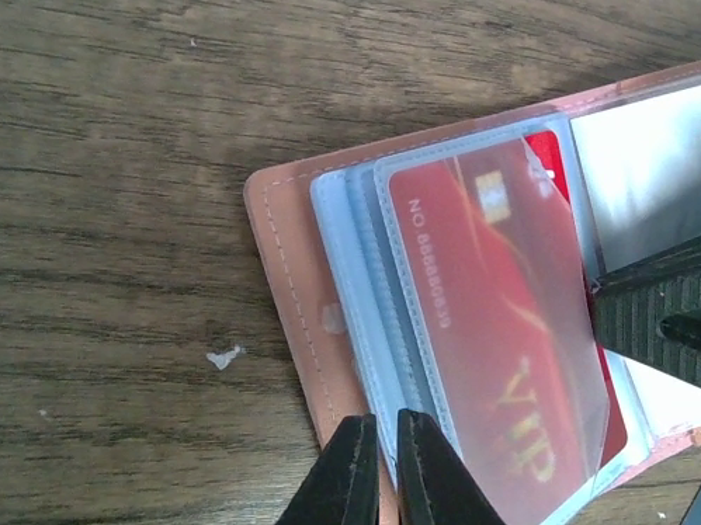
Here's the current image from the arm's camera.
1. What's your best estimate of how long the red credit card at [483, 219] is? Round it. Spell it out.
nine centimetres
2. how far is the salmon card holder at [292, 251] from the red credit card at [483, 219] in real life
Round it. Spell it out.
four centimetres
